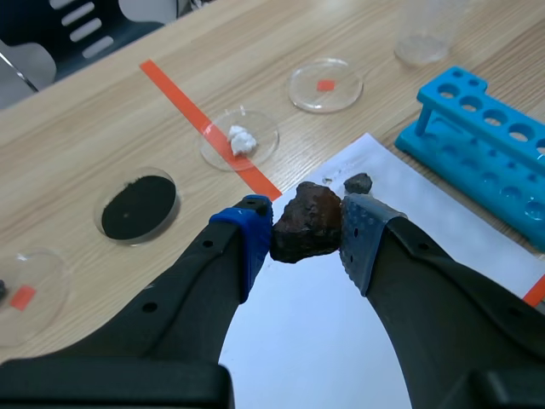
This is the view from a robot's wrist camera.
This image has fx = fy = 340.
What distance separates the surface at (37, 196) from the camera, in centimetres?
Around 37.4 centimetres
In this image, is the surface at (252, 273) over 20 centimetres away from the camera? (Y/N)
N
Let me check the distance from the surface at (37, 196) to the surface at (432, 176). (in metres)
Around 0.425 metres
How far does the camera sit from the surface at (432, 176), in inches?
Around 12.8 inches
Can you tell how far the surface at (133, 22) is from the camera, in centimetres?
Around 108.9 centimetres
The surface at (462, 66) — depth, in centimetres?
Around 40.0 centimetres
